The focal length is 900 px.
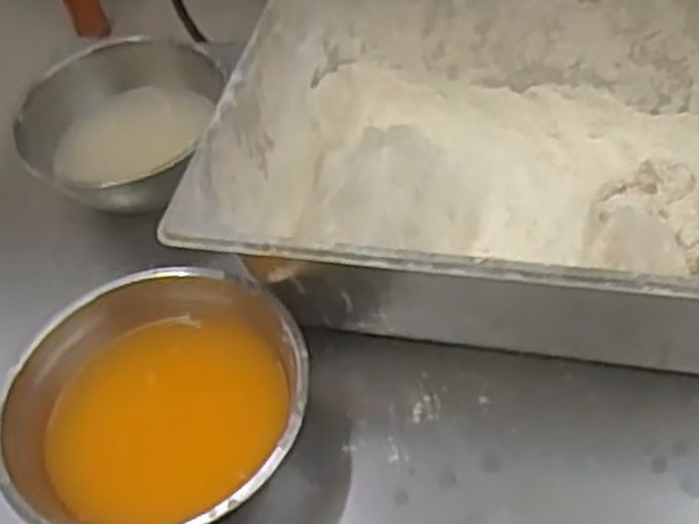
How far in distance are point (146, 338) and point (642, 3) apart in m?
0.48

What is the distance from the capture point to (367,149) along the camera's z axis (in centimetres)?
69.7

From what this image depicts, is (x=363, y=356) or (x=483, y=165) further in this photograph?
(x=483, y=165)

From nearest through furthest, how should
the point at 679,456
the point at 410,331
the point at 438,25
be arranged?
the point at 679,456, the point at 410,331, the point at 438,25

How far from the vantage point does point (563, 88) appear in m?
0.83

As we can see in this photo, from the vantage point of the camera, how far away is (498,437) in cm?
66.4

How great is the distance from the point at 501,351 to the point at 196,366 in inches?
9.10

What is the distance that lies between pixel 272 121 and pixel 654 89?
34.6 cm

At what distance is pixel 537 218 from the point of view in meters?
0.76

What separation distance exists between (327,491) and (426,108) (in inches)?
15.20

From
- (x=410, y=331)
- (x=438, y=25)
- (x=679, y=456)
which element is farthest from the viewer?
(x=438, y=25)

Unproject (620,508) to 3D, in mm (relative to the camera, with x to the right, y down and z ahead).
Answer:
(190, 174, 618)

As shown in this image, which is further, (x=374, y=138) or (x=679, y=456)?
(x=374, y=138)

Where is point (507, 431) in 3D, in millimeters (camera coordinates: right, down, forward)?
(118, 127, 665)

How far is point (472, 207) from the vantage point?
785 mm

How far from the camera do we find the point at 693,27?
0.74 m

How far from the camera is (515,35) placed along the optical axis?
2.591 feet

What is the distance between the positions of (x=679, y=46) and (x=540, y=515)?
1.365 feet

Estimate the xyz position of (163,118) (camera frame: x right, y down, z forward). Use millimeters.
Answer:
(-170, -132, 859)

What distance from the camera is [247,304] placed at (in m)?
0.68

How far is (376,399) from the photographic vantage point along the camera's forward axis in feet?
2.28

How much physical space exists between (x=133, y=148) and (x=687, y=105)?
509mm

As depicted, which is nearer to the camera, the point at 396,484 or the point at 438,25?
the point at 396,484
